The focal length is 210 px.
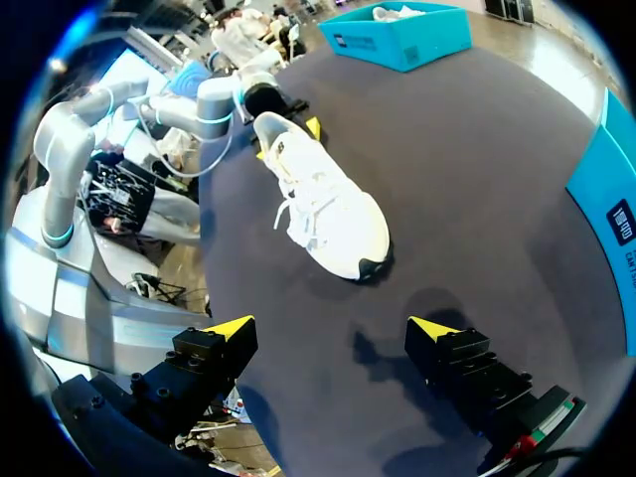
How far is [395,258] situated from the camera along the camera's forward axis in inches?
9.76

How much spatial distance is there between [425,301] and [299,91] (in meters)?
0.61

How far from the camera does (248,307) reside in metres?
0.33

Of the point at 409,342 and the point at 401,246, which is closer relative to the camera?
the point at 409,342

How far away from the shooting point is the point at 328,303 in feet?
0.88

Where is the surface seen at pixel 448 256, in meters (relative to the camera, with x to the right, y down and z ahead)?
(0.138, 0.015, 0.219)

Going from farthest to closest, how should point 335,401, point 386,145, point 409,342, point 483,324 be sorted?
point 386,145 > point 335,401 > point 483,324 > point 409,342

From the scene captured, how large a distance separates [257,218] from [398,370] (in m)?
0.34

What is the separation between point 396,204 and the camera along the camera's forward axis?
0.878 ft

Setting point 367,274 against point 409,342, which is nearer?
point 409,342

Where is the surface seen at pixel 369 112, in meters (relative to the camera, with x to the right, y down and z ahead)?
(0.072, -0.254, 0.341)

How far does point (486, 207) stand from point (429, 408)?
0.26 metres

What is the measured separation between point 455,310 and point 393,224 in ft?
0.44

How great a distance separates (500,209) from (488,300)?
0.12m

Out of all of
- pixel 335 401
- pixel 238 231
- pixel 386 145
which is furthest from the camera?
pixel 238 231

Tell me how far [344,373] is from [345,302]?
0.309 ft

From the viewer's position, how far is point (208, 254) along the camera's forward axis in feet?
1.39

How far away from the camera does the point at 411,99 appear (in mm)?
309

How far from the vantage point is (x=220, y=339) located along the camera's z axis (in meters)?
0.07

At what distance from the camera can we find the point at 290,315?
0.29 metres

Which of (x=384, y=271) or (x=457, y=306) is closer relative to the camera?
(x=457, y=306)

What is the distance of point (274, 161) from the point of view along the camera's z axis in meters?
0.26

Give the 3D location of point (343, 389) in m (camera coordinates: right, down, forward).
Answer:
(0.015, 0.186, 0.222)
